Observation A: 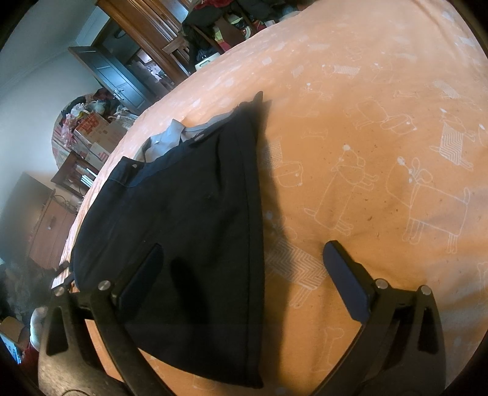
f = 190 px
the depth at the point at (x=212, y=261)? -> 0.12m
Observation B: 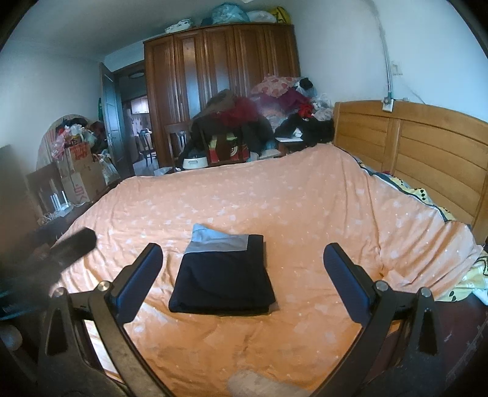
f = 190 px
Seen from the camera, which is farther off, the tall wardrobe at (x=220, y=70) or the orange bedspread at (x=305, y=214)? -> The tall wardrobe
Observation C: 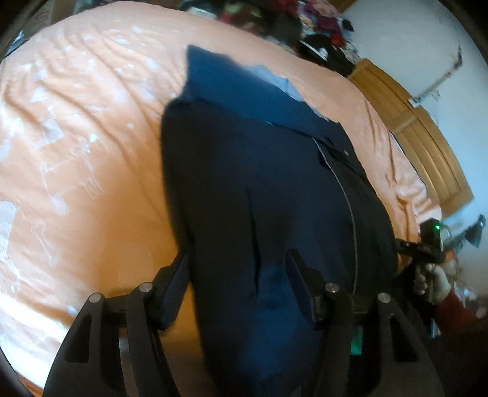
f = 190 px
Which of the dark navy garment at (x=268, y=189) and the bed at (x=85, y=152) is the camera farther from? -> The dark navy garment
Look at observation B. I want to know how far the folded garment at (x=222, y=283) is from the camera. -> 0.48m
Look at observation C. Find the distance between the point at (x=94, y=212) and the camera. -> 0.09m
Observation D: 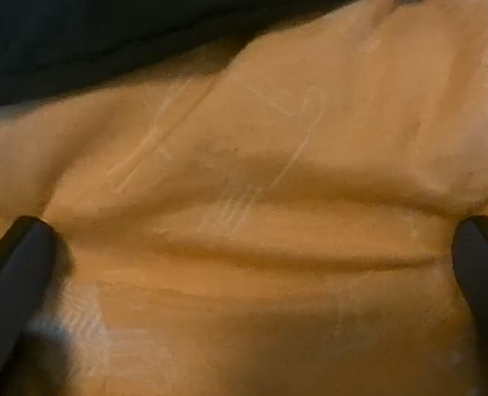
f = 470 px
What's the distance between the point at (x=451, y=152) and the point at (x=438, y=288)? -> 0.03m
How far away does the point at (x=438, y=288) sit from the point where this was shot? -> 0.11m
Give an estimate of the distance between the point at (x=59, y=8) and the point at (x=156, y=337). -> 0.09m
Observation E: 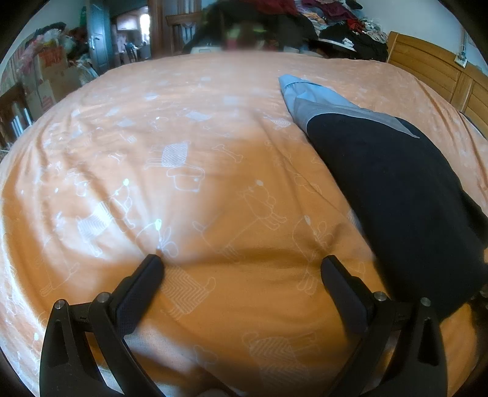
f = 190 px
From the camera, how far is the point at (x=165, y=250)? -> 0.11m
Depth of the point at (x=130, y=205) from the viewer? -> 0.13m
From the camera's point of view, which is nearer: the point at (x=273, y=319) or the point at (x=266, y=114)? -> The point at (x=273, y=319)
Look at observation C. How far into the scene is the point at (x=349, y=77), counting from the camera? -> 1.27m
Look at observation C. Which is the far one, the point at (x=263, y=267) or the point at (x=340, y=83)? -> The point at (x=340, y=83)
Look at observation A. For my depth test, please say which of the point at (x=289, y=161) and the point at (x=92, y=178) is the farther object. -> The point at (x=92, y=178)
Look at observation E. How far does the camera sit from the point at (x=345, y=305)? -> 0.07m
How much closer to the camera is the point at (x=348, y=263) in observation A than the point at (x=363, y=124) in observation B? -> 1.00m
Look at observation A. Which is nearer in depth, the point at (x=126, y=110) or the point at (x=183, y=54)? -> The point at (x=183, y=54)
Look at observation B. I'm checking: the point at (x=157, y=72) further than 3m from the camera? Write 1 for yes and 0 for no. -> 0
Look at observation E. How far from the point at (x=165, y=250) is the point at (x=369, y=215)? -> 0.15m
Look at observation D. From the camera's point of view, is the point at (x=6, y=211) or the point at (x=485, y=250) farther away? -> The point at (x=6, y=211)
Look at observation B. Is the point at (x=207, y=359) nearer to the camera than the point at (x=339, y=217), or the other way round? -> The point at (x=207, y=359)
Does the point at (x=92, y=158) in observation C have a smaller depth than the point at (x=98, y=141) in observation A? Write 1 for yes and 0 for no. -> 1
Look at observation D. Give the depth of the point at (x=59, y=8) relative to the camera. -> 0.11m
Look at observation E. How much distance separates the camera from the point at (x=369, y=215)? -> 0.13m
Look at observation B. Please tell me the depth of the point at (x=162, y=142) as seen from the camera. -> 2.18m
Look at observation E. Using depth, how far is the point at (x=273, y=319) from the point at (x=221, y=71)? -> 0.55m
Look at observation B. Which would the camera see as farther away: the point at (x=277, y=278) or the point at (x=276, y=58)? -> The point at (x=276, y=58)
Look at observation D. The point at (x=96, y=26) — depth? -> 0.11m
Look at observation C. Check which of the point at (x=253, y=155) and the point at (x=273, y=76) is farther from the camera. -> The point at (x=273, y=76)
